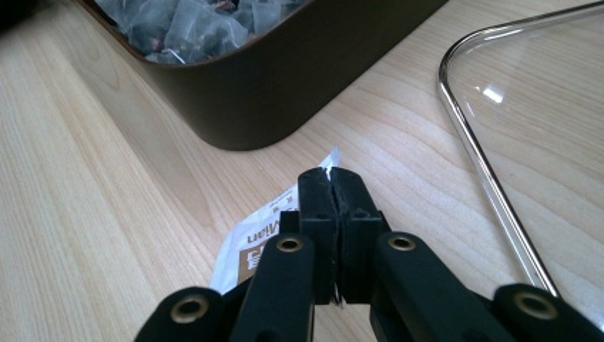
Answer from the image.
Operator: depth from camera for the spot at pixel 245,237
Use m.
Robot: 0.128 metres
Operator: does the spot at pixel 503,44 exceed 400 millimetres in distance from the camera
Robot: no
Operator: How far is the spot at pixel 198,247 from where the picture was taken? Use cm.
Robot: 15.3 centimetres
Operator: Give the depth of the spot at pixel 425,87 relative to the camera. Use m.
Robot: 0.174 metres
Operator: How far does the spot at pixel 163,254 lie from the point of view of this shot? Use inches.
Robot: 6.1 inches
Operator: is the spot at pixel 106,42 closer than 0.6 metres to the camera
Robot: yes
